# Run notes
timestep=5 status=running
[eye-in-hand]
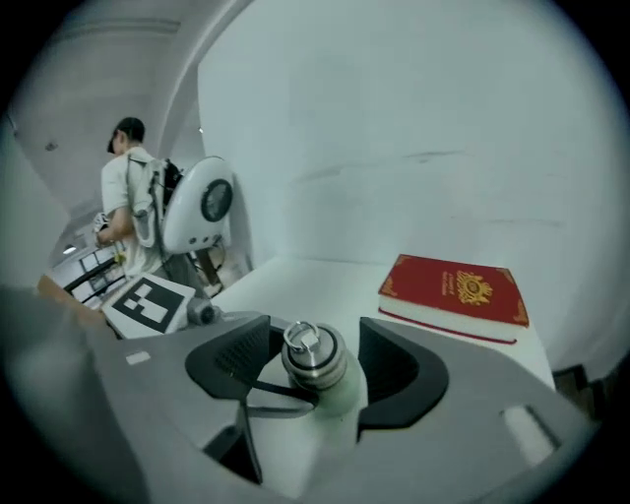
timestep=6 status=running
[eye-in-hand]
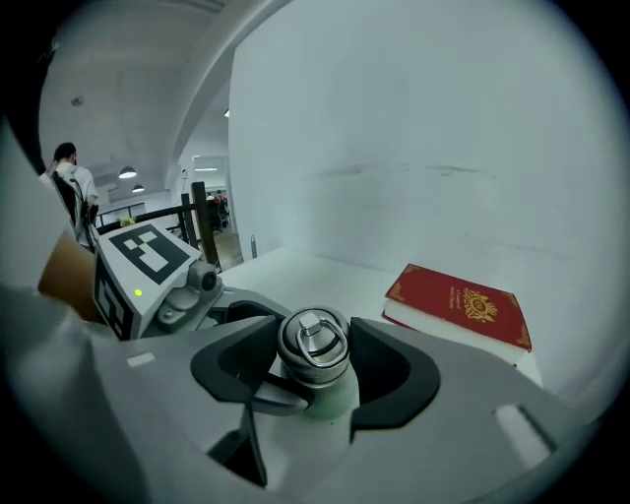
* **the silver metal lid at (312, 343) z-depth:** 7.9 cm
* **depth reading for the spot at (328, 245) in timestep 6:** 50.0 cm
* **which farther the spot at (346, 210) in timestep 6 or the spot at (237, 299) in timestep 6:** the spot at (346, 210) in timestep 6
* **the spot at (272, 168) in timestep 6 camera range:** 55.2 cm
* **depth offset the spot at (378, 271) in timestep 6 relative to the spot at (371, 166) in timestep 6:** 6.9 cm
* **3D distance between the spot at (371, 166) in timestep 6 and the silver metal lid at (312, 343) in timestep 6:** 40.6 cm
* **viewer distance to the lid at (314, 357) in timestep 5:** 10.3 cm
